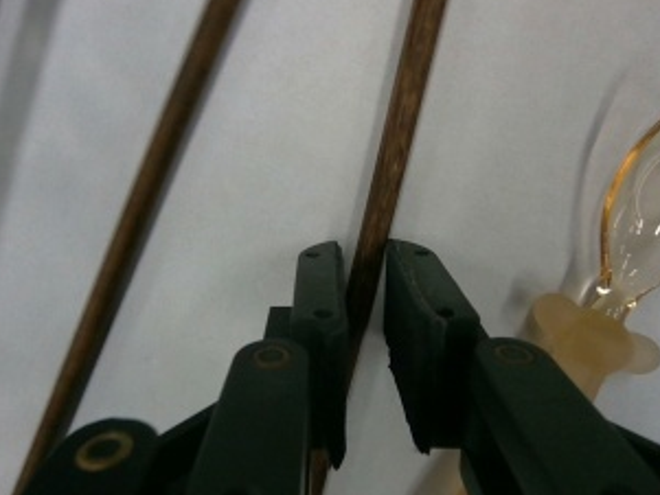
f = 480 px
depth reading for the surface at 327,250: 0.10 metres
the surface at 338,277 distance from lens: 0.08 metres
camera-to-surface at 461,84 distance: 0.11 metres
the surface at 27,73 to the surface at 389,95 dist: 0.08 metres
